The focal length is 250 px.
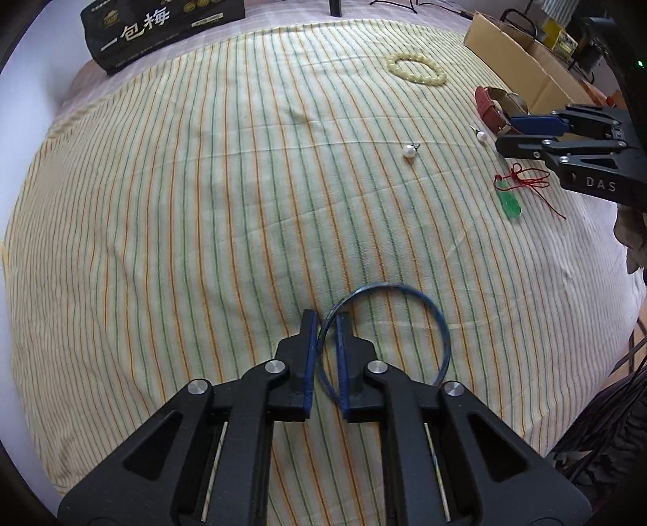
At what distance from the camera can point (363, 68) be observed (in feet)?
0.56

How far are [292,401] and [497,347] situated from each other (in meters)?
0.12

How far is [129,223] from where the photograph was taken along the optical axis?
122 millimetres

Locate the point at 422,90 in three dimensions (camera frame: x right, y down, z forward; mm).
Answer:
(84, -140, 166)

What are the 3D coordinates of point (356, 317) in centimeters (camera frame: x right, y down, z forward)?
(1.6, 3.0, 11.7)

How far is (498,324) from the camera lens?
0.12 meters

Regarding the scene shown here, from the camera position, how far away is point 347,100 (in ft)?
0.51

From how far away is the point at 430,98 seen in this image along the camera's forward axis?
163 millimetres

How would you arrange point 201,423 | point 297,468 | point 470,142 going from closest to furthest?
point 201,423 < point 297,468 < point 470,142

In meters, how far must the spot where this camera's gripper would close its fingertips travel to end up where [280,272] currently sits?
0.04

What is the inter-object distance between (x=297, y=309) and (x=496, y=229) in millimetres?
132

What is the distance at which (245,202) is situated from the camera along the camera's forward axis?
0.424 ft

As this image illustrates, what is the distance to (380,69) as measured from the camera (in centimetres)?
17.4

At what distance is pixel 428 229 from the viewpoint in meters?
0.13

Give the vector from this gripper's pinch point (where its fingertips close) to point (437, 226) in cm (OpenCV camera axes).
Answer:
(6.4, -5.1, 0.0)

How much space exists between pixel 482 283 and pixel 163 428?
15.9 cm

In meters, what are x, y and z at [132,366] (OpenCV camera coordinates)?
(-0.108, 0.063, 0.099)

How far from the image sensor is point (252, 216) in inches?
5.02

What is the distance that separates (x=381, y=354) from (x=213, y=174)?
13.6 centimetres

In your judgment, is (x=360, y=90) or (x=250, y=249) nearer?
(x=250, y=249)

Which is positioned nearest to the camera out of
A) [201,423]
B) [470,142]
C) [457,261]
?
[201,423]

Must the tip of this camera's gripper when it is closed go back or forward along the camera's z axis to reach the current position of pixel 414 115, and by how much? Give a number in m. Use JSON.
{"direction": "forward", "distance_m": 0.024}

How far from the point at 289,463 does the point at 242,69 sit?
0.28 metres

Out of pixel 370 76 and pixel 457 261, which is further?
pixel 370 76

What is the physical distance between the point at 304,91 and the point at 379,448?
9.21 inches

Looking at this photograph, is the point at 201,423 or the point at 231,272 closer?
the point at 201,423

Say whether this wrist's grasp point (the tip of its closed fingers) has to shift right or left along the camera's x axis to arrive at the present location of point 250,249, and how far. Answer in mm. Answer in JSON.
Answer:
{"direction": "left", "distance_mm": 37}
